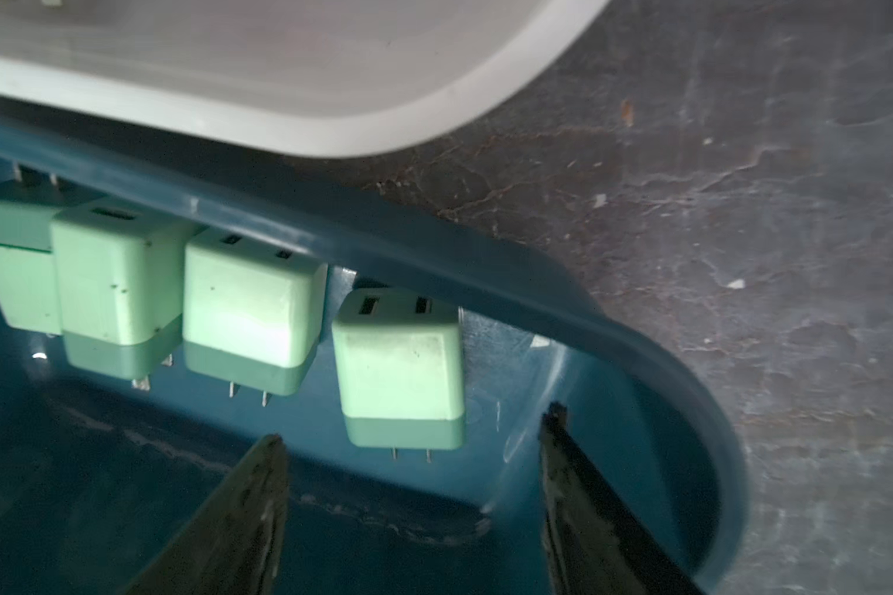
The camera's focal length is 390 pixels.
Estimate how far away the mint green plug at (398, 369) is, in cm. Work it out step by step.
Actual size: about 4.0 cm
Edge pixels: (337, 371), (462, 367)
Apparent size = sqrt((462 - 337)^2 + (371 - 367)^2) = 125 px
Distance = focal length * actual size / apparent size = 390 * 4.0 / 125 = 12.5 cm
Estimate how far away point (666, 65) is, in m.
0.11
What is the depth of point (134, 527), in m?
0.15
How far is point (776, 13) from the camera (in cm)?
10.3
